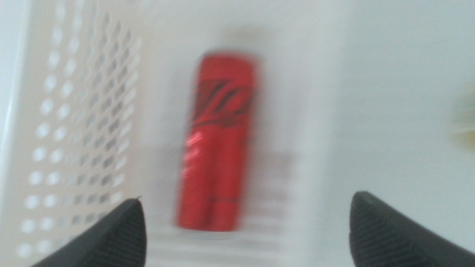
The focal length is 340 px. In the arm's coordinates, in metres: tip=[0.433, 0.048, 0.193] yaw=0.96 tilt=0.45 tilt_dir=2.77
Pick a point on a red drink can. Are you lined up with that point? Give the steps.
Red drink can: at (216, 141)
Going straight down, the gripper lands at: (267, 183)
Offset right in the image ≈ -0.035 m
Offset up in the image ≈ 0.036 m
Image right, in the arm's axes = (cos(yaw), sin(yaw)) = (cos(0.96), sin(0.96)) = (0.574, 0.819)
Image up, in the arm's axes = (-sin(yaw), cos(yaw)) = (-0.819, 0.574)
Move = offset right × image right + offset up × image up = -0.035 × (0.574, 0.819) + 0.036 × (-0.819, 0.574) = (-0.050, -0.008) m
New position = tip + move = (0.433, 0.048) + (-0.050, -0.008) = (0.383, 0.040) m
Length of the move = √((-0.050)² + (-0.008)²) = 0.051 m
Lined up (within 0.02 m)? 0.051 ≥ 0.02, so no
